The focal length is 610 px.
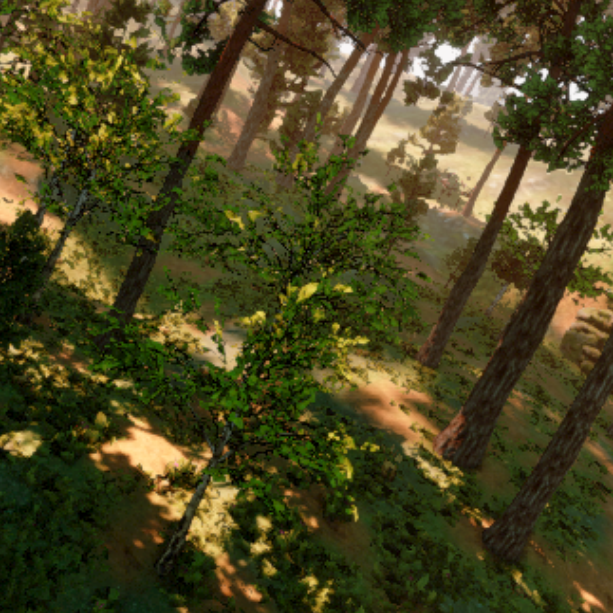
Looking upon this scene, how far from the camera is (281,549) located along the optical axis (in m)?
12.2

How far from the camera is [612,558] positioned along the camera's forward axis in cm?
1675

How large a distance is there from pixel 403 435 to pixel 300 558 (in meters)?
6.70

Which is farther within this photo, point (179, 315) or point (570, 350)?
point (570, 350)

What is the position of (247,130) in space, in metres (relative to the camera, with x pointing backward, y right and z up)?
(-35.02, -3.61, 10.73)

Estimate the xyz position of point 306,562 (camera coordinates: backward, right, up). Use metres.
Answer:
(-12.35, -0.07, -4.74)

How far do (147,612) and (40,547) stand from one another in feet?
6.34

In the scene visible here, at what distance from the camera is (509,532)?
48.8ft

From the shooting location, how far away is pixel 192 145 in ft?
53.2

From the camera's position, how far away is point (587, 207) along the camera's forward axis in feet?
50.9

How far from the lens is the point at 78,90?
17.2 m

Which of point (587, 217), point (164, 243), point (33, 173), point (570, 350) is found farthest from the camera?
point (570, 350)

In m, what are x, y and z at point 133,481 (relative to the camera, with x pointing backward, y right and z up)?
(-12.16, -3.41, -3.28)

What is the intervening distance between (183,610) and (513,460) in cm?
1189

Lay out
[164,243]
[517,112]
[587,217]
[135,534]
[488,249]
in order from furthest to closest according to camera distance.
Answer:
[164,243], [488,249], [517,112], [587,217], [135,534]

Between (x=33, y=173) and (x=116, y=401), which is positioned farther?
(x=33, y=173)

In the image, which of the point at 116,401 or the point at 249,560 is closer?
the point at 249,560

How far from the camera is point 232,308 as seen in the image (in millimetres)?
24740

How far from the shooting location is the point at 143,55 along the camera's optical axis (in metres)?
25.8

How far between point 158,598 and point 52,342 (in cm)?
849

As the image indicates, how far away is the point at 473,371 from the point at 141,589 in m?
16.8

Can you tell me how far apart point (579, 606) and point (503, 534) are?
2161mm

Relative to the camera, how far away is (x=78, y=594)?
9416mm
